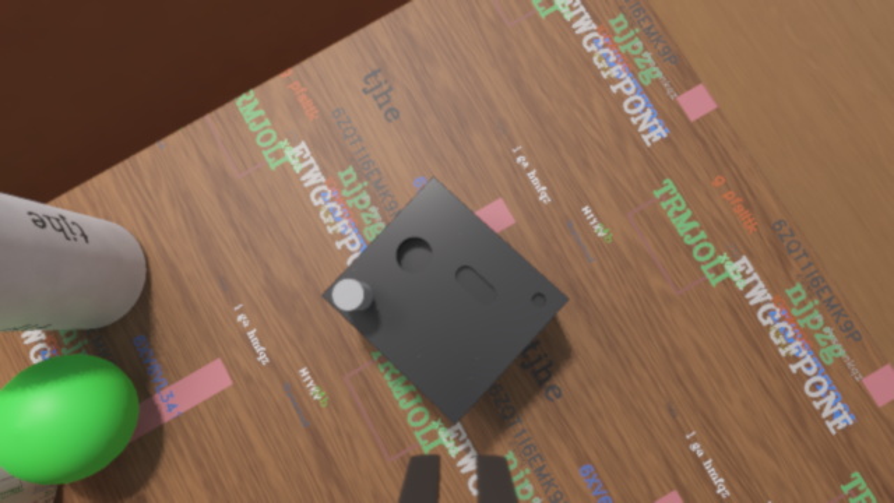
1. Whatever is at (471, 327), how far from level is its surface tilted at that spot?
Approx. 0°
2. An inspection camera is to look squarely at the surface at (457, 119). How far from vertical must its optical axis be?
Approx. 0°
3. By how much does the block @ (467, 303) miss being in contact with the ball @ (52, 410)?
Approx. 12.4cm
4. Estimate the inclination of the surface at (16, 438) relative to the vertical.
Approx. 83°
